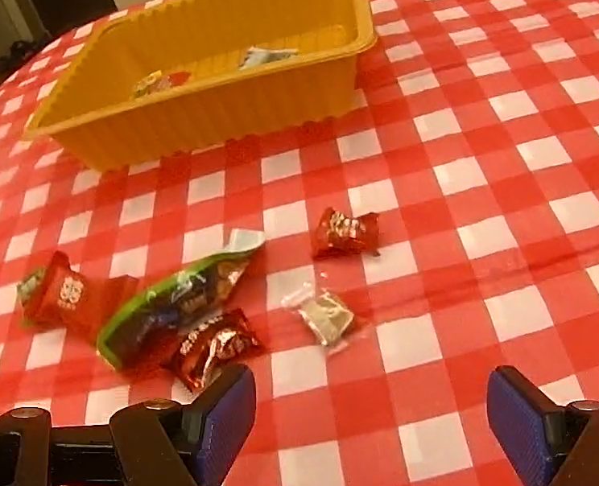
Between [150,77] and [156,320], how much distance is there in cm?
32.1

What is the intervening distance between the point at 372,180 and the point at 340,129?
0.065 meters

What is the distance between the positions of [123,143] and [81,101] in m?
0.090

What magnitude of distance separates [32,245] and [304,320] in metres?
0.256

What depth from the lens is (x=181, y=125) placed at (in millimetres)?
430

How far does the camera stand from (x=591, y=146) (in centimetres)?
34.0

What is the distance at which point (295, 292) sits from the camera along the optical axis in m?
0.317

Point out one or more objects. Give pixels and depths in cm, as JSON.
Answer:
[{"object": "dark red candy", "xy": [212, 347], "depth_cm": 30.1}]

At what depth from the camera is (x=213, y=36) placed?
0.557 metres

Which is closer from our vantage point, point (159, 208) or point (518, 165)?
point (518, 165)

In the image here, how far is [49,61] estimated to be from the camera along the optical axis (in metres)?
0.731

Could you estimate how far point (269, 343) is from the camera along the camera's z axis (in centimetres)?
30.9

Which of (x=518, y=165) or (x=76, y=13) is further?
(x=76, y=13)

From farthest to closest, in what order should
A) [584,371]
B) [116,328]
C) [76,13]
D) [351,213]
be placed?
1. [76,13]
2. [351,213]
3. [116,328]
4. [584,371]

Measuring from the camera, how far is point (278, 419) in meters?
0.277

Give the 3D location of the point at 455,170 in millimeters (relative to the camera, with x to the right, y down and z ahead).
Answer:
(95, -45, 360)

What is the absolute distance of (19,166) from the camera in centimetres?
53.4

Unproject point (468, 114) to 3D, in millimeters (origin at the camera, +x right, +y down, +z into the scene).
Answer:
(115, -88, 395)
